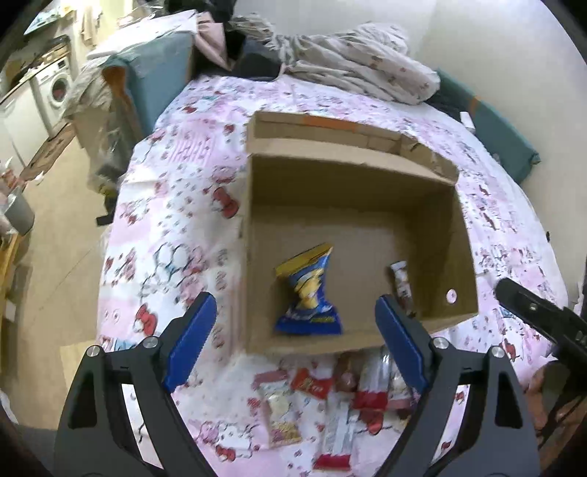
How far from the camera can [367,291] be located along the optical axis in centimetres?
28.7

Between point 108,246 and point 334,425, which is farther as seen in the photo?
point 108,246

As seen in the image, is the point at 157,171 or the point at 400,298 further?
the point at 157,171

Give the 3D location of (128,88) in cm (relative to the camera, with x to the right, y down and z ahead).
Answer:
(-31.4, -27.6, 27.0)

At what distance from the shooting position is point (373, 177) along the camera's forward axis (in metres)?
0.248

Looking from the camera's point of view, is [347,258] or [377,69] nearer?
[347,258]

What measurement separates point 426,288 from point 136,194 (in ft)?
1.674

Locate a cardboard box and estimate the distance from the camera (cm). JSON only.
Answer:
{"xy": [464, 235], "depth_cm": 24.0}

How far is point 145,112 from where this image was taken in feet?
1.135

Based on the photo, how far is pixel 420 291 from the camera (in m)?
0.300

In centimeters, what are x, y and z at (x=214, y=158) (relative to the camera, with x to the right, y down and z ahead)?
(-15.7, -14.9, 40.3)

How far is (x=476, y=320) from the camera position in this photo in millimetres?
280

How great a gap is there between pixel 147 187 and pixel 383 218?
15.89 inches

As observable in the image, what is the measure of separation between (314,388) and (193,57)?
979 millimetres

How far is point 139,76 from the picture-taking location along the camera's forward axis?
27.2 centimetres

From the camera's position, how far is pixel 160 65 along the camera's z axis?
34.4 cm

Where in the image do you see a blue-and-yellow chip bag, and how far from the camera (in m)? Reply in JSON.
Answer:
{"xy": [310, 294], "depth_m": 0.227}

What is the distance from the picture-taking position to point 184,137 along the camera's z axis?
0.406 metres

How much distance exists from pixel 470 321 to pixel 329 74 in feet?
3.076
